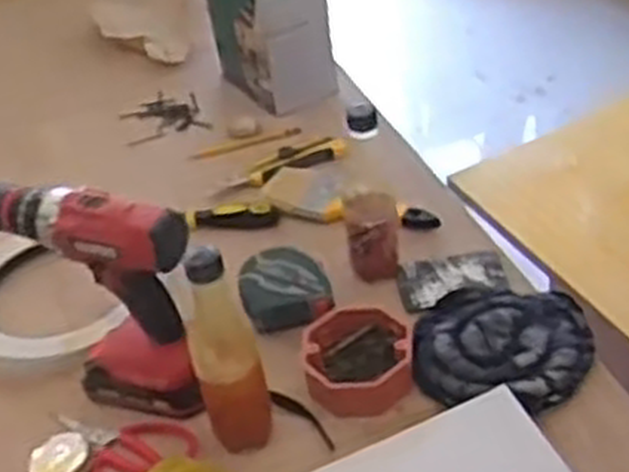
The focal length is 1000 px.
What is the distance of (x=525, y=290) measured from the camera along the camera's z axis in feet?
3.350

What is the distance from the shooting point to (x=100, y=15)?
1518mm

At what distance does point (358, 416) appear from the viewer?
93.6 cm

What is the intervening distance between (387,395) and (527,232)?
0.325 meters

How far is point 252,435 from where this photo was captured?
910 mm

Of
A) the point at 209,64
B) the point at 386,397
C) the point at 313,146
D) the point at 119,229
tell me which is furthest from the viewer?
the point at 209,64

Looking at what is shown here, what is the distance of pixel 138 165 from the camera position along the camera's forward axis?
49.70 inches

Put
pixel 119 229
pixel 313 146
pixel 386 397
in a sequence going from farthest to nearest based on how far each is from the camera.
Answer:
pixel 313 146 → pixel 386 397 → pixel 119 229

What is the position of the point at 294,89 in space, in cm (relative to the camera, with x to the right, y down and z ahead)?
(-2.4, -19.2, 132.5)

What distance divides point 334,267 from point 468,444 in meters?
0.308

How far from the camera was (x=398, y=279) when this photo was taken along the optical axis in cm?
106.3

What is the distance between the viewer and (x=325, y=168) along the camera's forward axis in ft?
3.982

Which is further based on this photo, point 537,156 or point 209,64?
point 209,64

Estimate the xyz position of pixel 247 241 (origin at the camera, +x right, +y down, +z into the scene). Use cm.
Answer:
(-7.2, 0.5, 112.9)

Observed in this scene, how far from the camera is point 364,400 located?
0.942 metres

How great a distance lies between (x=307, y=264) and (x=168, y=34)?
574mm

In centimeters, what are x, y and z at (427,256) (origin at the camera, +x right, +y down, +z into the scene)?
(12.5, 2.2, 109.0)

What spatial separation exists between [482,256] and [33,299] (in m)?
0.470

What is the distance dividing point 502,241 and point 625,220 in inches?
6.11

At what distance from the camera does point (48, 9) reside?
154.8 centimetres

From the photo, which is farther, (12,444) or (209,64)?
(209,64)

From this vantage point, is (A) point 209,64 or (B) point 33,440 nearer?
(B) point 33,440

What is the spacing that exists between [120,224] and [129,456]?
216 millimetres
